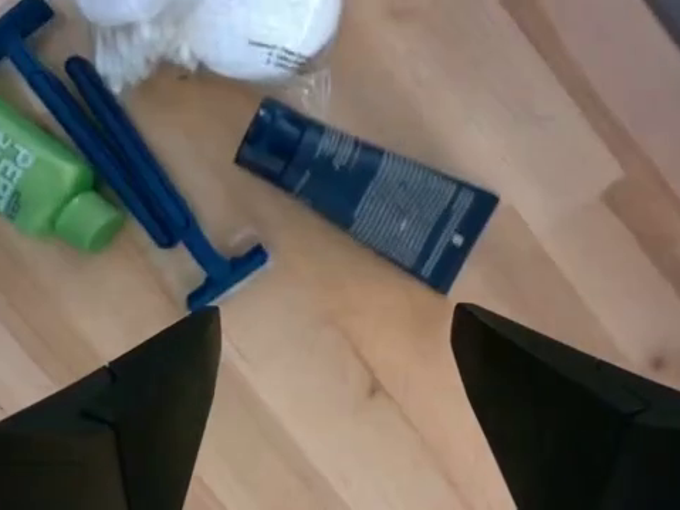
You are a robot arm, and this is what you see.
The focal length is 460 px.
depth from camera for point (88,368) roughly 8 in
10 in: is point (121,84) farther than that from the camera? no
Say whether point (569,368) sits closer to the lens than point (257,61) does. yes
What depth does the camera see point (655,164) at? roughly 8 in
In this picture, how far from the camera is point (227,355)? roughly 8 in
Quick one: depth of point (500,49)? roughly 8 in
